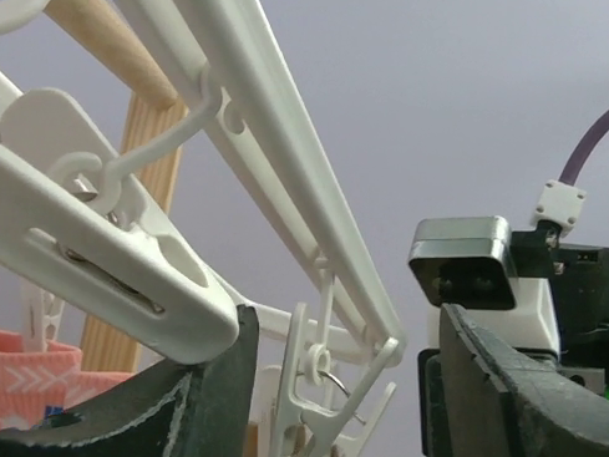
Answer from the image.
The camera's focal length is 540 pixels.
Which way should the camera turn, left or right, for the white clip seen at (x=41, y=306) to still be visible after whatever is at the centre of the current view has left the frame?
[A] right
[B] left
B

If the gripper slid straight sideways into the white clip seen at (x=41, y=306), which side of the white clip seen at (x=41, y=306), as the camera sees it, would take the hit, left or right?
[A] left
[B] right
B

